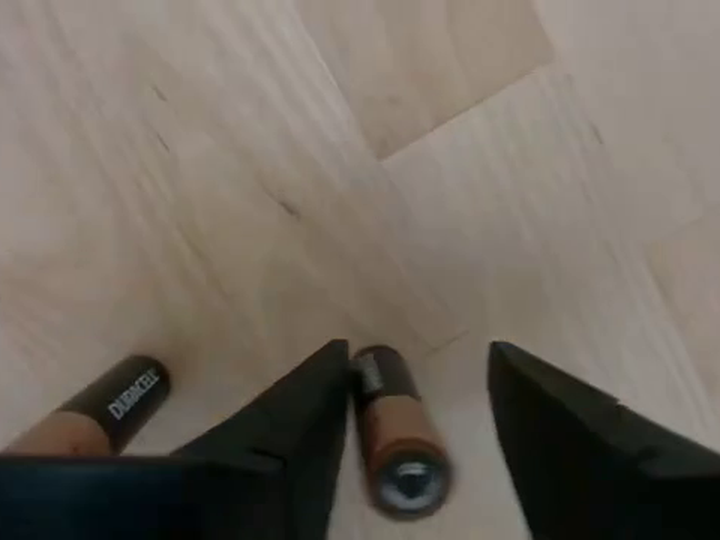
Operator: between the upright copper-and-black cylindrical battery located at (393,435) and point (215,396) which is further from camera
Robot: point (215,396)
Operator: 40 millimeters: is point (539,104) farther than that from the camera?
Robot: yes
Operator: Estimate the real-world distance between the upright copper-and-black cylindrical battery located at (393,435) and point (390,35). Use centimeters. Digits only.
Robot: 8.2
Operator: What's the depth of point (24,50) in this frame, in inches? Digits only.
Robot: 4.0
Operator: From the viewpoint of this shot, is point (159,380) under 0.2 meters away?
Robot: yes
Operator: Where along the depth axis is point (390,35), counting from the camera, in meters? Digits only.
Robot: 0.104
